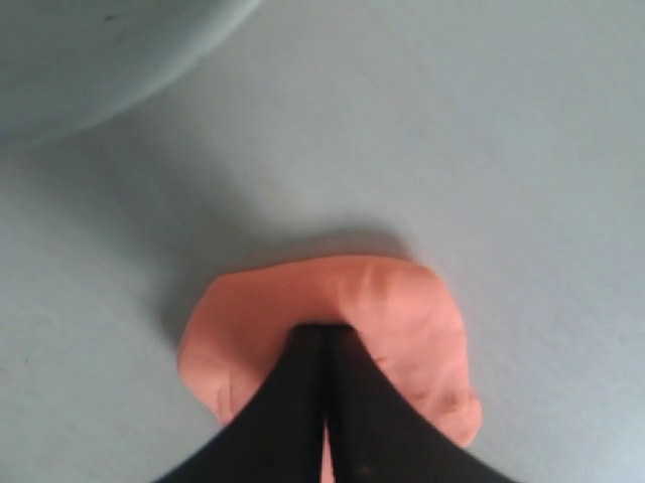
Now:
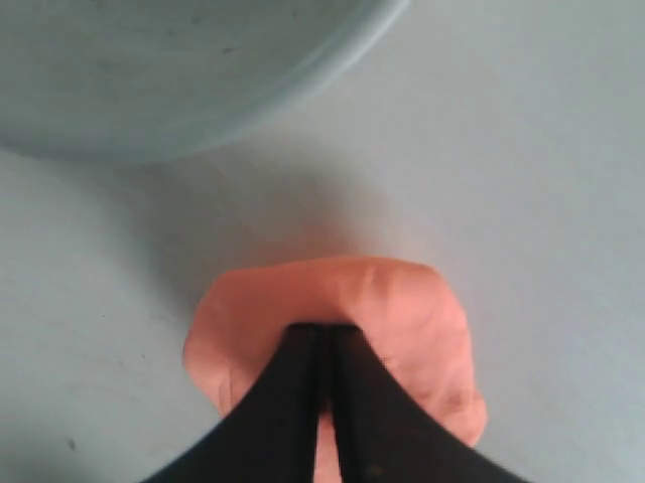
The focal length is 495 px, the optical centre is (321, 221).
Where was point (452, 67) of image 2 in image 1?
out of view
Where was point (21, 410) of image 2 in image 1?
out of view
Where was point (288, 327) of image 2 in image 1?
moved
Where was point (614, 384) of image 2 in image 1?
[593, 422]
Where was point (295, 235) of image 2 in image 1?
[194, 219]
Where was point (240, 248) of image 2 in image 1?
[117, 231]
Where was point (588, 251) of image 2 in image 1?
[580, 257]
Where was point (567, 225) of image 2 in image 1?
[558, 223]
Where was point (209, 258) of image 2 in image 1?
[74, 243]
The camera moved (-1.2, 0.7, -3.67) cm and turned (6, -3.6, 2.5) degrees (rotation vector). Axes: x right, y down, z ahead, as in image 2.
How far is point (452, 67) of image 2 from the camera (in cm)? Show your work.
In image 1: out of view, so can't triangulate
Estimated depth ≈ 12.5 cm
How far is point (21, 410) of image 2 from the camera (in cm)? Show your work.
In image 1: out of view, so can't triangulate
Estimated depth ≈ 16.2 cm
